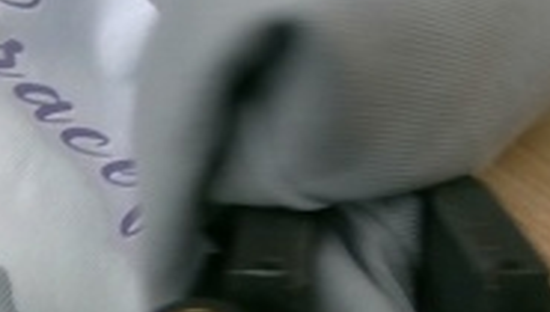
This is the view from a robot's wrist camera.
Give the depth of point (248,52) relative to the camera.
3.2 inches
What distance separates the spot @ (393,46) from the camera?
3.2 inches
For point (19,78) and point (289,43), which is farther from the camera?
point (19,78)
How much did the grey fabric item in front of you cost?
Can't tell from the photo.
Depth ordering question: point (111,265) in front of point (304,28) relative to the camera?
no
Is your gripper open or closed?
My gripper looks open, with its two black fingers apart and grey fabric between them.
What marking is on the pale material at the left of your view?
Purple cursive lettering.
